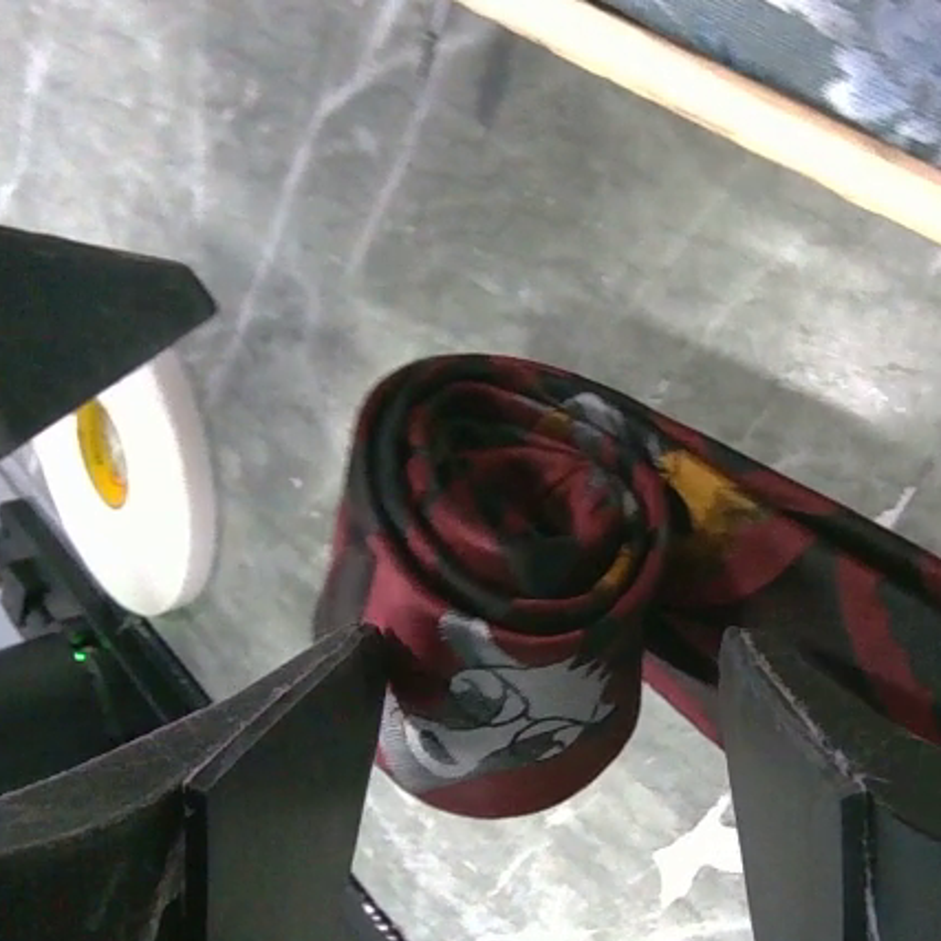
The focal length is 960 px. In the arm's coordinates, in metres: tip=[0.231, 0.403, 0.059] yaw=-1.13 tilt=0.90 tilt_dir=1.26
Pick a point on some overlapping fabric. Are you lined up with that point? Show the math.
Overlapping fabric: at (567, 538)
Going straight down, the gripper lands at: (551, 644)
Gap right in the picture ≈ 0.000 m
Gap up in the picture ≈ 0.016 m
Picture right, in the arm's axes = (cos(yaw), sin(yaw)) = (cos(-1.13), sin(-1.13)) = (0.427, -0.904)
Picture up, in the arm's axes = (-sin(yaw), cos(yaw)) = (0.904, 0.427)
Move = gap right × picture right + gap up × picture up = 0.000 × (0.427, -0.904) + 0.016 × (0.904, 0.427) = (0.014, 0.007) m
Goal = tip + move = (0.231, 0.403) + (0.014, 0.007) = (0.245, 0.410) m
Distance to move = √(0.014² + 0.007²) = 0.016 m
Lined up (within 0.02 m)? 0.016 < 0.02, so yes
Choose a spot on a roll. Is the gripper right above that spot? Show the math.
Roll: at (126, 512)
Going straight down, the gripper lands at: (551, 644)
Gap right in the picture ≈ -0.241 m
Gap up in the picture ≈ -0.033 m (measured parallel to the ground, though from here the point appears above the landing spot)
Picture right, in the arm's axes = (cos(yaw), sin(yaw)) = (cos(-1.13), sin(-1.13)) = (0.427, -0.904)
Picture up, in the arm's axes = (-sin(yaw), cos(yaw)) = (0.904, 0.427)
Move = gap right × picture right + gap up × picture up = -0.241 × (0.427, -0.904) + (-0.033) × (0.904, 0.427) = (-0.133, 0.204) m
Goal = tip + move = (0.231, 0.403) + (-0.133, 0.204) = (0.098, 0.607) m
Distance to move = √((-0.133)² + 0.204²) = 0.244 m
Lined up (within 0.02 m)? 0.244 ≥ 0.02, so no
